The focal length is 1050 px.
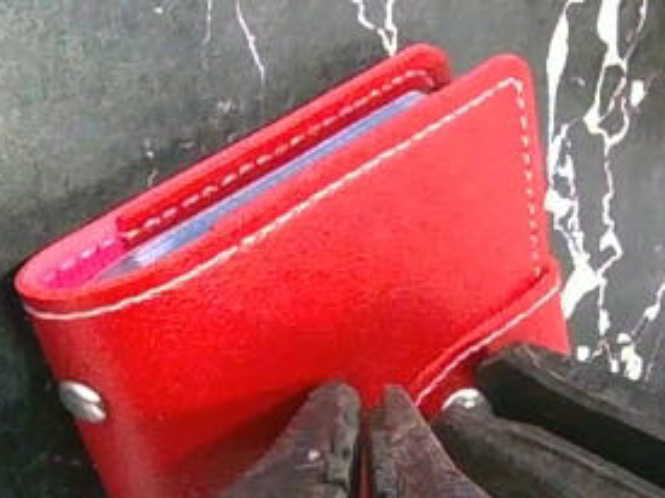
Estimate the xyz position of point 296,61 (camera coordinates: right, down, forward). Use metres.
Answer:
(-0.005, -0.026, 0.145)

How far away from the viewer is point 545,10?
17.5 centimetres

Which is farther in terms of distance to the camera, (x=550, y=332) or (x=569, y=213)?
(x=569, y=213)

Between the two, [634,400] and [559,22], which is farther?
[559,22]

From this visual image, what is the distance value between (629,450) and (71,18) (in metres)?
0.091

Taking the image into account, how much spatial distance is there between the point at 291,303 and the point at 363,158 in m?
0.021

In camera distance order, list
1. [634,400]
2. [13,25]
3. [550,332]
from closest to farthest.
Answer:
[13,25]
[634,400]
[550,332]

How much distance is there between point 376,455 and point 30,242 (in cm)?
4.8

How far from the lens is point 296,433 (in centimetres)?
12.0

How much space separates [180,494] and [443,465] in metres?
0.041

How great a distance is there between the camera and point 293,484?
103 mm

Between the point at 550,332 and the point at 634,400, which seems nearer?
the point at 634,400

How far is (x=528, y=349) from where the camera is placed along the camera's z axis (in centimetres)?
15.8

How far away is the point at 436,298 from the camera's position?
0.501 feet

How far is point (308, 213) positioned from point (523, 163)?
41mm

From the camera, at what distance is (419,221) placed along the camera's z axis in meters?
0.146

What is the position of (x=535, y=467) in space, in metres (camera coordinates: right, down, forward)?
(0.028, 0.030, 0.140)

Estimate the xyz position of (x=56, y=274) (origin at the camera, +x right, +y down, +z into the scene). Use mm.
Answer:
(-32, 3, 124)

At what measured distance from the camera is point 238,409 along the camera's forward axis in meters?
0.135

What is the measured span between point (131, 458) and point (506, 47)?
0.296ft

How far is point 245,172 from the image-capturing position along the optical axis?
0.139 metres

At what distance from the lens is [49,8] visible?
12.1 cm

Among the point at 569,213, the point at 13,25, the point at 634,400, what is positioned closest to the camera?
the point at 13,25
